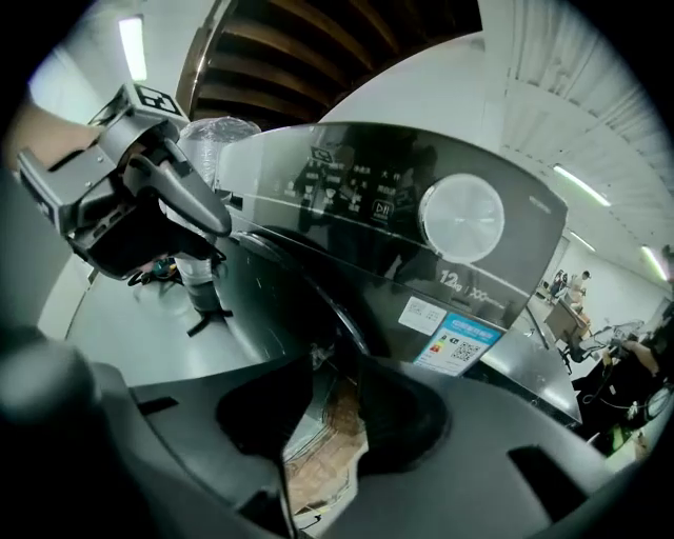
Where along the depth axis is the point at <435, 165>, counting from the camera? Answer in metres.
About 0.09 metres.

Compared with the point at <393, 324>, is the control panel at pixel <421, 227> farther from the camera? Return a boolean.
False

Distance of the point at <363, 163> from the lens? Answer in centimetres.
Approximately 12 centimetres.

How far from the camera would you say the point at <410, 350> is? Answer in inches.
That's 6 inches.

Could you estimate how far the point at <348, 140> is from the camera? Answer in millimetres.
The camera is 116 millimetres from the point at <348, 140>.

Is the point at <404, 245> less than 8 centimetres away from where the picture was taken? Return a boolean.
False

